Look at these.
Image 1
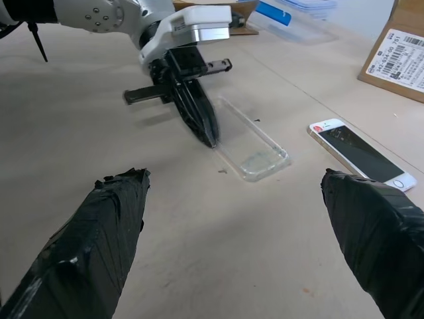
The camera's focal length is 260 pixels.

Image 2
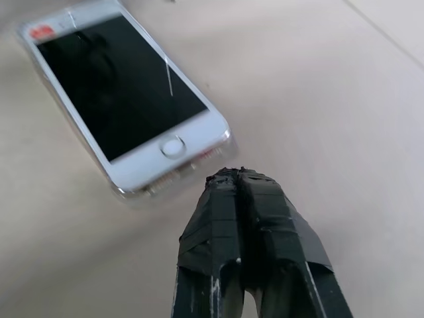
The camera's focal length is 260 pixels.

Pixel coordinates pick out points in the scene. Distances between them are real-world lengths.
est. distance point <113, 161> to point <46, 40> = 4 inches.
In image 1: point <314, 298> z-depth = 7 inches.
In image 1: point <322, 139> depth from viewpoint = 12 inches.
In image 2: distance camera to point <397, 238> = 5 inches.
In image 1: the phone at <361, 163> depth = 11 inches.
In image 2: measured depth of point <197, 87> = 6 inches.
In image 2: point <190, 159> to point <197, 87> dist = 2 inches.
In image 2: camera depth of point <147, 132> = 5 inches.
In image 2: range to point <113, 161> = 5 inches.
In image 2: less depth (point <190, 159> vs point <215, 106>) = Point <190, 159>.
